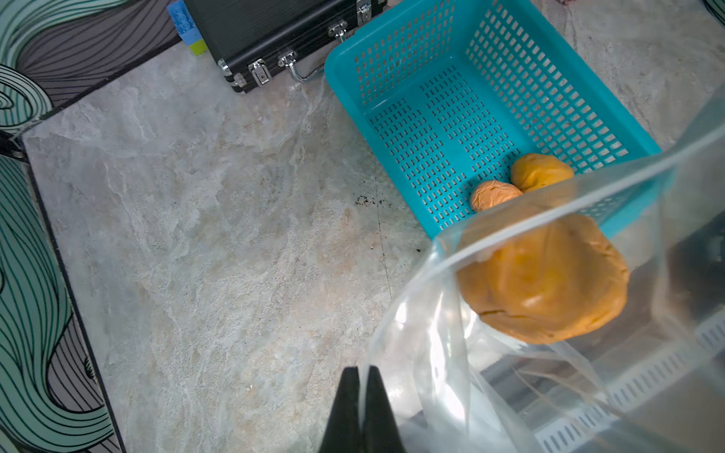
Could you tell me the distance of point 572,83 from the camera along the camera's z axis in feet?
1.009

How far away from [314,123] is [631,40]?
53.6 centimetres

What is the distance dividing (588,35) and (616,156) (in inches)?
9.77

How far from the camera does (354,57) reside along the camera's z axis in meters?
0.333

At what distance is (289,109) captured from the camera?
1.417 feet

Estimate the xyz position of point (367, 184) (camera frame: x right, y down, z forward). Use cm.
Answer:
(1.6, -7.1, 40.5)

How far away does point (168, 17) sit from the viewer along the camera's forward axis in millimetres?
457

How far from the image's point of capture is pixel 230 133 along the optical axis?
43.1 cm

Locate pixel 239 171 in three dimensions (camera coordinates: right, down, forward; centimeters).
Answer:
(-19.6, -9.3, 42.0)

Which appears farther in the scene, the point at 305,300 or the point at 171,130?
the point at 171,130

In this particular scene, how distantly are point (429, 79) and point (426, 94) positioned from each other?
0.024 m

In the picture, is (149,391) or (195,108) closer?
(149,391)

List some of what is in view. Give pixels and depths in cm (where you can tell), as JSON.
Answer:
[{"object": "bag", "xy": [432, 345]}, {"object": "basket", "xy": [432, 98], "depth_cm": 41.8}, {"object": "black case", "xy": [275, 23], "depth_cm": 38.1}, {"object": "table", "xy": [196, 235], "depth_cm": 40.8}]

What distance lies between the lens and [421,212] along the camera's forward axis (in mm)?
294

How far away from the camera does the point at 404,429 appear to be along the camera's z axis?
20.5 cm

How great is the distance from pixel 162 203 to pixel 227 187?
4.41 inches

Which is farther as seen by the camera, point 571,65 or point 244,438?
point 244,438

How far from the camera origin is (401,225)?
0.393 meters
